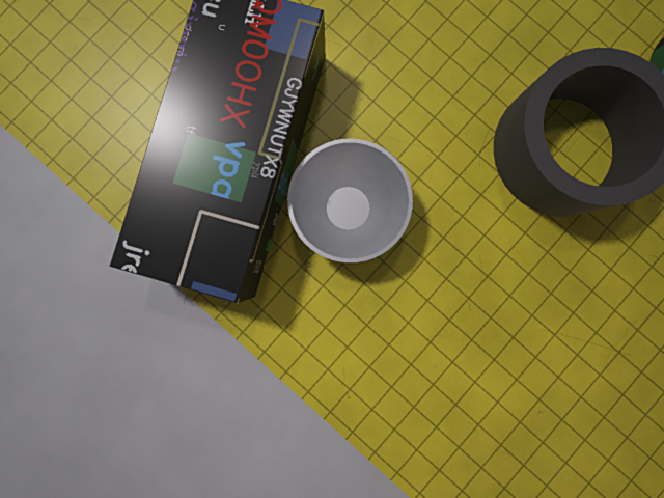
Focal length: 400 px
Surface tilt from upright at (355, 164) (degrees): 35 deg
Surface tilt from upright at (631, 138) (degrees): 0 deg
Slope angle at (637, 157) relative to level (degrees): 90 deg
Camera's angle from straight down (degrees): 3 deg
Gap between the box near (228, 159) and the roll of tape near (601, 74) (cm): 13.5 cm
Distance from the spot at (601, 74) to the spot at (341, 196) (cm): 18.5 cm
